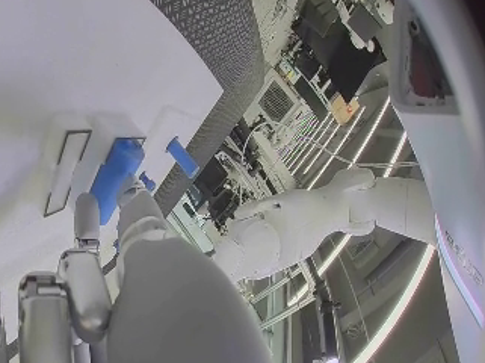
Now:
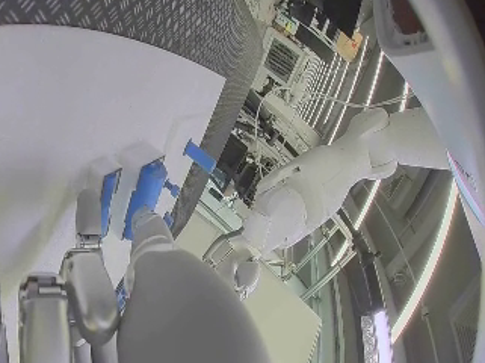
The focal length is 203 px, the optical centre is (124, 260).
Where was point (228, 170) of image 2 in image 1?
[205, 190]
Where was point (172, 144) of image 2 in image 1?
[157, 132]
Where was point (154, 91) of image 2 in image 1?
[149, 62]
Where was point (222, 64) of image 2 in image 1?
[224, 74]
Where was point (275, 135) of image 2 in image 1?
[258, 168]
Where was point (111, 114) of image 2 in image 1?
[93, 63]
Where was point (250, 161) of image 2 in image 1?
[227, 187]
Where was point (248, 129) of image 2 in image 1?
[233, 155]
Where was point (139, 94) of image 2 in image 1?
[131, 56]
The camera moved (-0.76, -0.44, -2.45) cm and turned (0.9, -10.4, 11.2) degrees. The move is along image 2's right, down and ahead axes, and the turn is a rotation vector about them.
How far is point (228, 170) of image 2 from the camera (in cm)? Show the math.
Match in image 1: (205, 190)
Lens distortion: too large to triangulate
Depth by eye ≈ 164.8 cm
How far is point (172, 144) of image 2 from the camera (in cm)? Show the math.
Match in image 1: (157, 132)
Lens distortion: too large to triangulate
Depth by eye ≈ 21.4 cm
